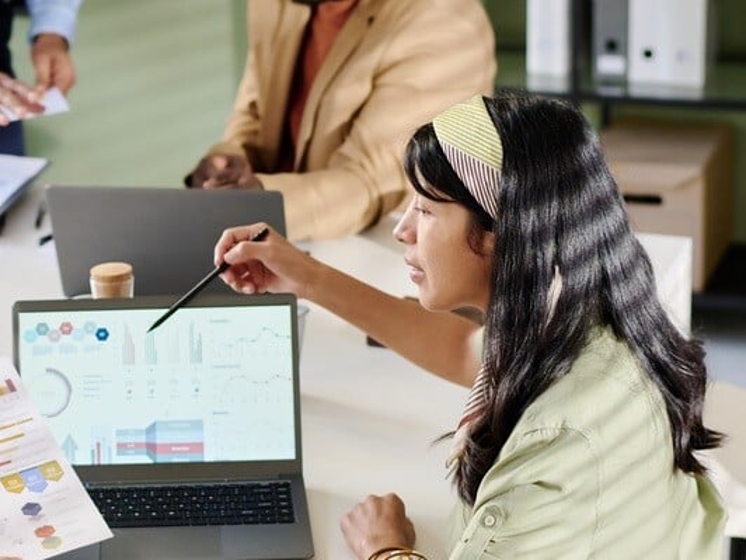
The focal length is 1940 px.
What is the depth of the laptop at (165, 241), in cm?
246.9
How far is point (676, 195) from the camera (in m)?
3.99
